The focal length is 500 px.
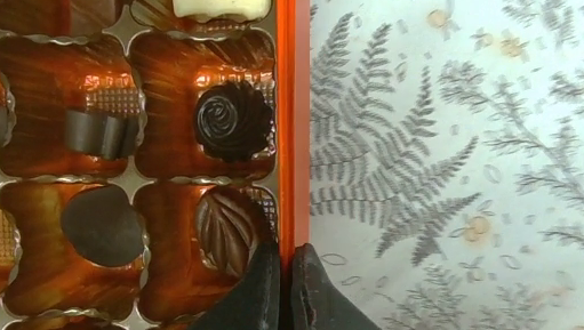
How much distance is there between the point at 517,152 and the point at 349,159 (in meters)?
0.089

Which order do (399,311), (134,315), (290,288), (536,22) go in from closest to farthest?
(290,288) < (134,315) < (399,311) < (536,22)

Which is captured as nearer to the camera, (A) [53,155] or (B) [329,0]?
(A) [53,155]

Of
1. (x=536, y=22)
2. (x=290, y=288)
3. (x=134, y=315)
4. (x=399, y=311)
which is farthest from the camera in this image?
(x=536, y=22)

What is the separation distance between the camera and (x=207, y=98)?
16.7 cm

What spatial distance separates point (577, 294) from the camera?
0.251m

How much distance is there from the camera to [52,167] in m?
0.169

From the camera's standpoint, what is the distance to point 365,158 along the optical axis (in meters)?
0.244

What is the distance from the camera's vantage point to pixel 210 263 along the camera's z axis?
163 millimetres

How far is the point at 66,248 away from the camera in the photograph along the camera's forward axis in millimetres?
167

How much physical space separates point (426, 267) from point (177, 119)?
14.4 centimetres

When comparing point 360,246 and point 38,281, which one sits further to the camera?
point 360,246

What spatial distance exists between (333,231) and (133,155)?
0.109m

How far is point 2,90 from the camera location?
17.5 centimetres

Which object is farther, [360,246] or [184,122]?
[360,246]

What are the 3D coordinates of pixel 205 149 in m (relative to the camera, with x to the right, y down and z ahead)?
(-0.029, -0.005, 0.167)

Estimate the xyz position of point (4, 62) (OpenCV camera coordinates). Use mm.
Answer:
(-98, -35, 169)

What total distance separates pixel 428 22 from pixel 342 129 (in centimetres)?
7.2

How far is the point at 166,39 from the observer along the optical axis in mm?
171

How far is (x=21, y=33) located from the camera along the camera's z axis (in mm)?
170

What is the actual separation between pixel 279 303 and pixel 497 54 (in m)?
0.212

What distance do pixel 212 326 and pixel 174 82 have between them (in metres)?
0.109

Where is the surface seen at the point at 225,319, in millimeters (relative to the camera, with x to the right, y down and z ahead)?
(-12, 27, 86)
